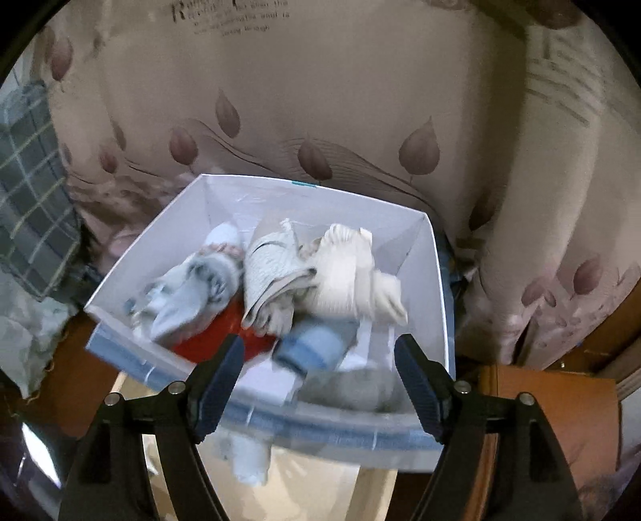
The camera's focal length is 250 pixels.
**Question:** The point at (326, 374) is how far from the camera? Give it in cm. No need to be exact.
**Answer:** The camera is separated from the point at (326, 374) by 21 centimetres.

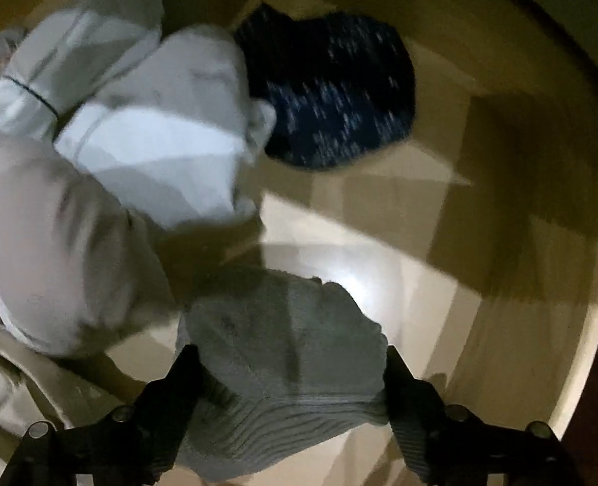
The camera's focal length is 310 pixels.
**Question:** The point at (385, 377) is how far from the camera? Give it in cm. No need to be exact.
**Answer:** The camera is separated from the point at (385, 377) by 9 centimetres.

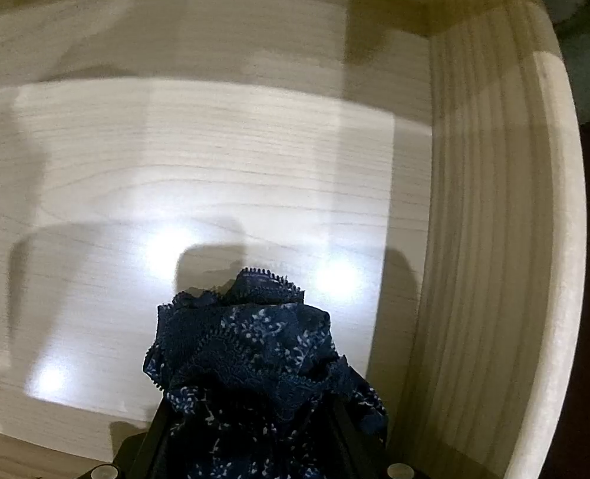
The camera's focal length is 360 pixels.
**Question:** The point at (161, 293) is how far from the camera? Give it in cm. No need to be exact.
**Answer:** The camera is separated from the point at (161, 293) by 13 centimetres.

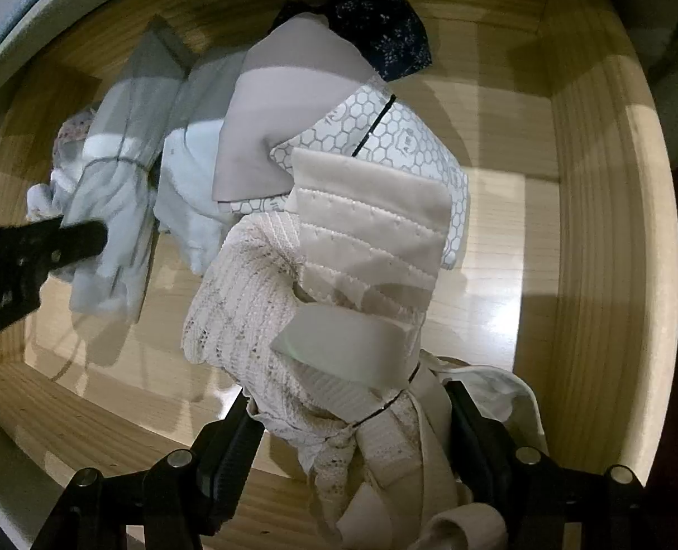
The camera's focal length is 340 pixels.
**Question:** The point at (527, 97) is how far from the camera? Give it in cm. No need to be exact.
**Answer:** The camera is separated from the point at (527, 97) by 14 centimetres.

